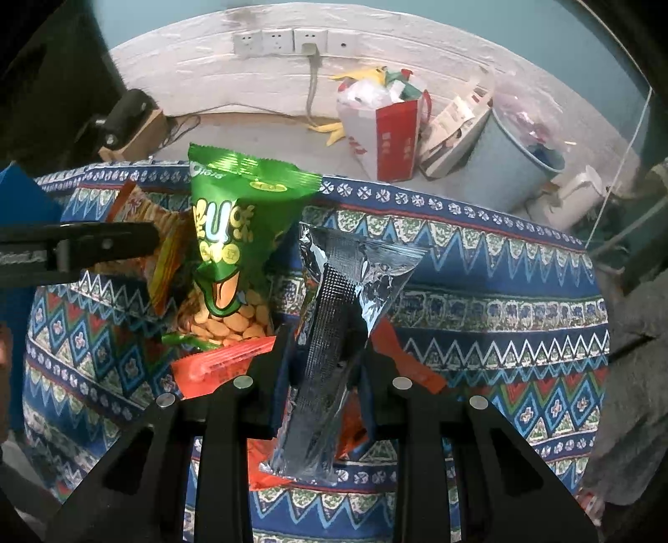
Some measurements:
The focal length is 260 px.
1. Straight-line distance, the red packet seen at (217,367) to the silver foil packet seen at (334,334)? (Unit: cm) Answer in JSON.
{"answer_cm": 8.8}
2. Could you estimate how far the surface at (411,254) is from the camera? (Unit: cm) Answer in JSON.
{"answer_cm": 9.9}
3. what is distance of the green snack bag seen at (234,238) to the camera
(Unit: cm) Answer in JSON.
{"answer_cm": 12.0}
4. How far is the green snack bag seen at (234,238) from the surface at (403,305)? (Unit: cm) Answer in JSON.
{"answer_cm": 11.8}
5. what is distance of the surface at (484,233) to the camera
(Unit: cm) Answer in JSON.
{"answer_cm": 17.0}
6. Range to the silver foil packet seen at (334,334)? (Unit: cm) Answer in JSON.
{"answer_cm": 9.4}
